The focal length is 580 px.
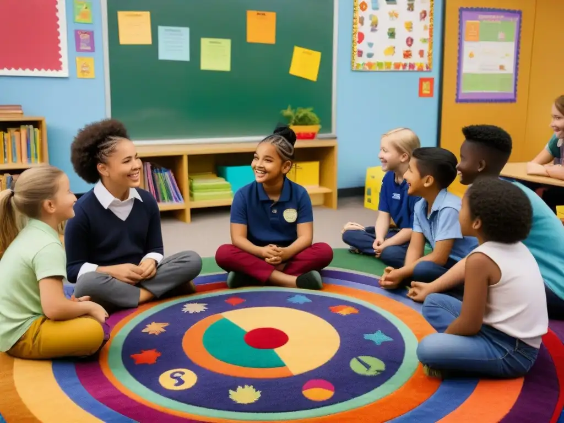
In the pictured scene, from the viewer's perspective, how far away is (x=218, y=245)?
3402 mm

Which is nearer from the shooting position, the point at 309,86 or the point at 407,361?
the point at 407,361

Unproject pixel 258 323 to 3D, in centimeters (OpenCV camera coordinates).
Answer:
(-9, 41, 215)

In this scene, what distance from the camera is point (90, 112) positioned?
4012 millimetres

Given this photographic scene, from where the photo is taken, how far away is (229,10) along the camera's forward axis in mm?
4277

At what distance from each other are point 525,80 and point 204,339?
4738mm

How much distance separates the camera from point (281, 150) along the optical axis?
2.58 meters

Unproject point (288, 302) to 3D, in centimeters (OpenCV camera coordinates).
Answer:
(3, 37, 237)

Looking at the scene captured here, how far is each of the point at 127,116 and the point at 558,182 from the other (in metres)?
2.80

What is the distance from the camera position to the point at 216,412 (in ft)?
5.06

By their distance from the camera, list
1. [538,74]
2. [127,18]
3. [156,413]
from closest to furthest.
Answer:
[156,413] → [127,18] → [538,74]

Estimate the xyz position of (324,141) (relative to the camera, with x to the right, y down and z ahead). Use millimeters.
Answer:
(324, -539, 4453)

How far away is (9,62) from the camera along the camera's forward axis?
3721 mm

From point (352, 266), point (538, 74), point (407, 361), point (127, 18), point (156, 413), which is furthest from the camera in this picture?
point (538, 74)

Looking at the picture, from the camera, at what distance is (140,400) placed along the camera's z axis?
1596 millimetres

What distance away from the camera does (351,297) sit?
2.44 meters

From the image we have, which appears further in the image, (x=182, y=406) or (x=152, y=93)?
(x=152, y=93)

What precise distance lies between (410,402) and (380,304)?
0.78 metres

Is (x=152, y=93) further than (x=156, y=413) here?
Yes

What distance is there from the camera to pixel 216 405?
1.58 meters

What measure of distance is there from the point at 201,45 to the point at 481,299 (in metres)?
3.21

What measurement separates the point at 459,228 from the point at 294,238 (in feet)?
2.45

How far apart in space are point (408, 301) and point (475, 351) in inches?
29.4
